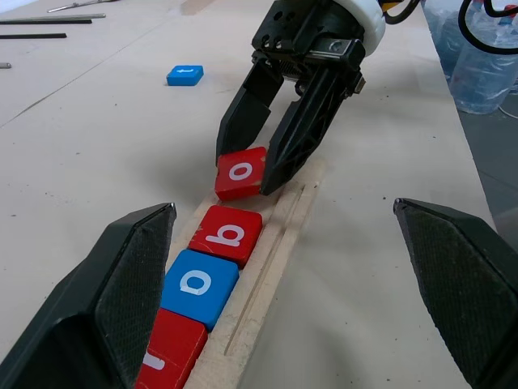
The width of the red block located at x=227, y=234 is 1.2 inches.
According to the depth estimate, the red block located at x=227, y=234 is 6.4 inches from the camera.
